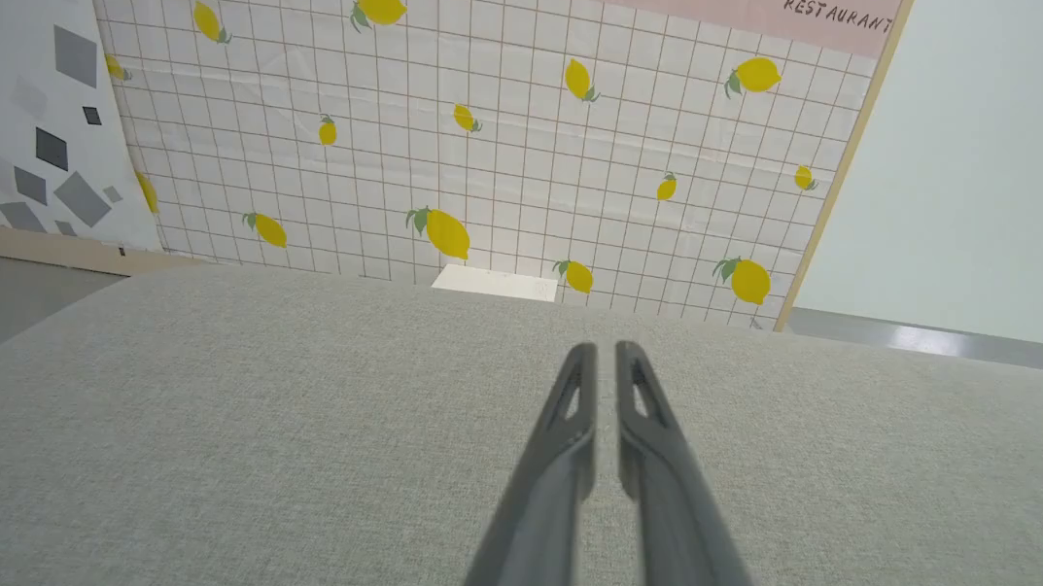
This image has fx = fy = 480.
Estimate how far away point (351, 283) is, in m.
0.419
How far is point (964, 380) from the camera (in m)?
0.420
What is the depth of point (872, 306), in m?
1.178
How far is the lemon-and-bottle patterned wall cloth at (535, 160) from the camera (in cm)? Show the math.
Actual size ~ 128.6 cm
Edges: (134, 160), (840, 160)
Size in pixels = 840 - 134 = 706 px
Distance from the camera = focal length * actual size / size in pixels = 480 * 128.6 / 706 = 87.4 cm
